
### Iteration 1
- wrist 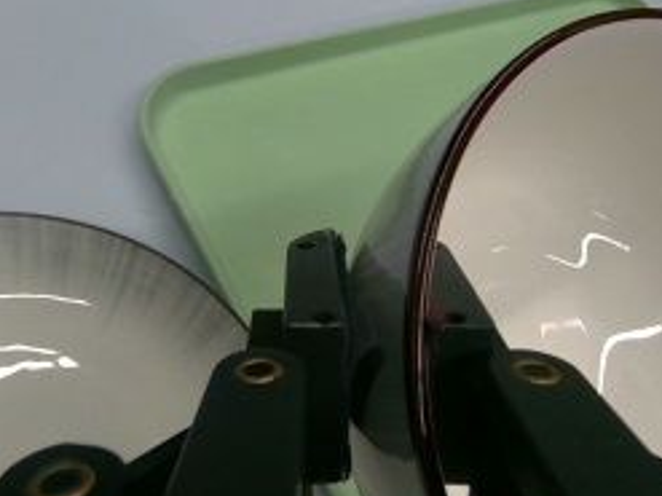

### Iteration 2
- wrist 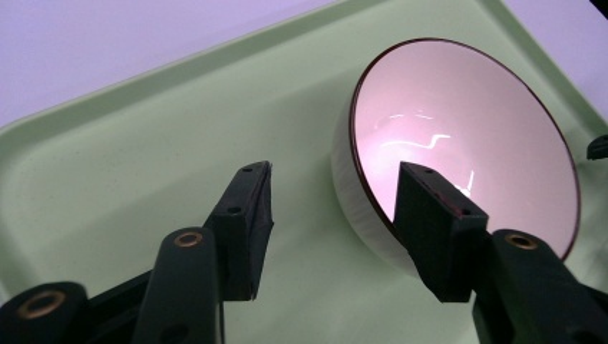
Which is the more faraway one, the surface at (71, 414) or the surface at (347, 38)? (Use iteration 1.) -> The surface at (347, 38).
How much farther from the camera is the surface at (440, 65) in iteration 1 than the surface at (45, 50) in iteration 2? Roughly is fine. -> 18 cm.
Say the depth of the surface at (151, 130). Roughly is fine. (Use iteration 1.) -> 24 cm.
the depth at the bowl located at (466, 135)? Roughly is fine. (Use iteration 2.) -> 18 cm.
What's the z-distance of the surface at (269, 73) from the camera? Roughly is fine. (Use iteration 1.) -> 29 cm.
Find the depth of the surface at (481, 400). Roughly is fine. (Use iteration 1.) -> 7 cm.
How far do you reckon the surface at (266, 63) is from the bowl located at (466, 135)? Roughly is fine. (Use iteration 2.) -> 13 cm.
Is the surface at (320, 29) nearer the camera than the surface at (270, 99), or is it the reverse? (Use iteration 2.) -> The surface at (270, 99).
